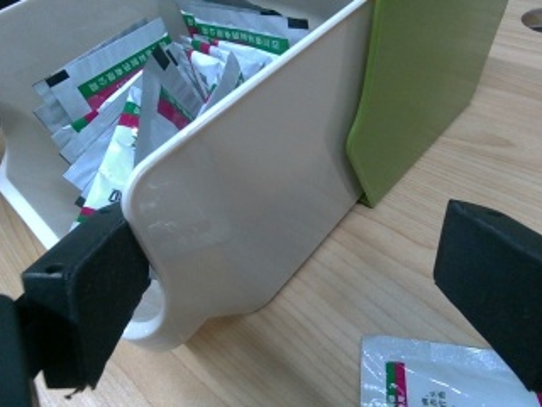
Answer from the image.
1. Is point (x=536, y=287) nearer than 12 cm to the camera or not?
Yep
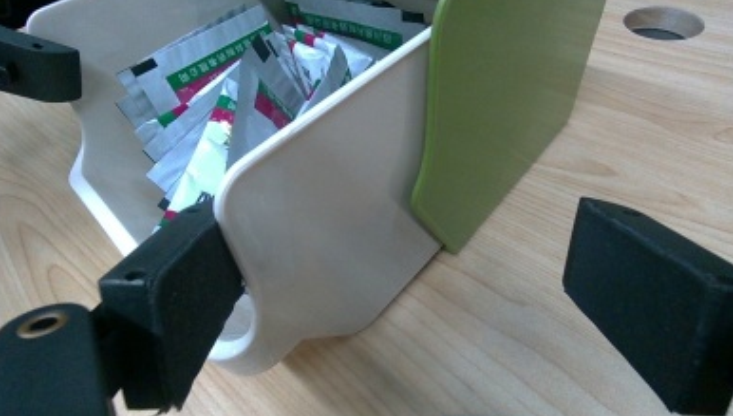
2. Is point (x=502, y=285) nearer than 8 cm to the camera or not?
Nope
